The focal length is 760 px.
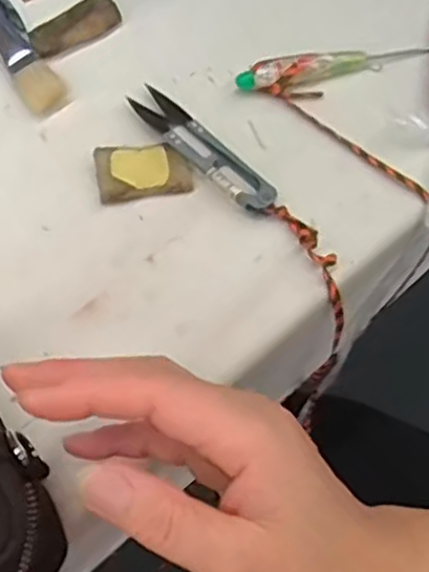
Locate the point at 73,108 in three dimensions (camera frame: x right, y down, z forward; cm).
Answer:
(-7.6, -9.6, 41.4)

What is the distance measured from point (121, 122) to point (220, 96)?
0.184 ft

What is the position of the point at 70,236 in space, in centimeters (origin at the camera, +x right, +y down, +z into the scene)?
(-7.2, -2.4, 38.0)

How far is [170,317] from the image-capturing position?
363 mm

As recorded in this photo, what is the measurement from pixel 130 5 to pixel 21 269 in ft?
0.573

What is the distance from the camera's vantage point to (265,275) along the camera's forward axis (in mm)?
367

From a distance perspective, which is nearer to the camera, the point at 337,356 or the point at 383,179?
the point at 383,179

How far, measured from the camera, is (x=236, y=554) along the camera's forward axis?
0.242 m

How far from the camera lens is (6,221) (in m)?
0.389

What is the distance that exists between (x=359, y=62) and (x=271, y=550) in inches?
10.72

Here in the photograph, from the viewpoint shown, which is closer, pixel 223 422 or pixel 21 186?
pixel 223 422

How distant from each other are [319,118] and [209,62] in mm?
73

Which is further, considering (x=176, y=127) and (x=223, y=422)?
(x=176, y=127)

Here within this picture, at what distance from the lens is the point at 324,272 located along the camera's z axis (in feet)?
1.183

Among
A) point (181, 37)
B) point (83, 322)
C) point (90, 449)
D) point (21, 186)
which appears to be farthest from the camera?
point (181, 37)

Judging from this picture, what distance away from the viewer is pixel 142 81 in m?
0.421

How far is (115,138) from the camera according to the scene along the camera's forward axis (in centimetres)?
40.2

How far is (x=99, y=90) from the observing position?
0.418m

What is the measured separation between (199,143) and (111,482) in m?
0.208

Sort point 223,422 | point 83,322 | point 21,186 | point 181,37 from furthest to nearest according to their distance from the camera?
1. point 181,37
2. point 21,186
3. point 83,322
4. point 223,422

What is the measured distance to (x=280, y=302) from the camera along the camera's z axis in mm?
364

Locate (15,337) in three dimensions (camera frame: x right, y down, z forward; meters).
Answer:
(-0.094, 0.024, 0.357)

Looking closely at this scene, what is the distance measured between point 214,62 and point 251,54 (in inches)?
0.84
